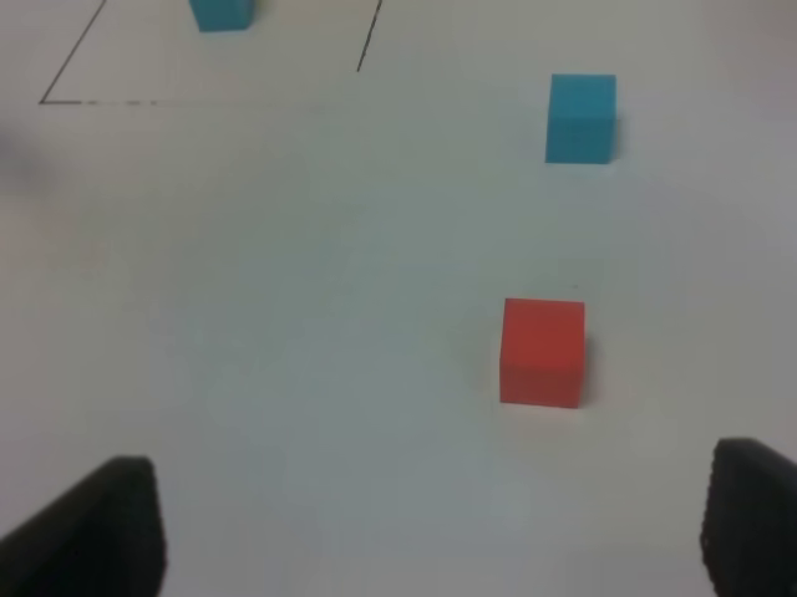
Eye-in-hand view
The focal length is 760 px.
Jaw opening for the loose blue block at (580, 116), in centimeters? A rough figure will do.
About 4 cm, judging by the image.
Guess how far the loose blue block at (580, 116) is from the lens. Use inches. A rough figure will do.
About 18 in from the camera.
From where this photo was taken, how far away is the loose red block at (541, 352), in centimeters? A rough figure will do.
Roughly 37 cm.
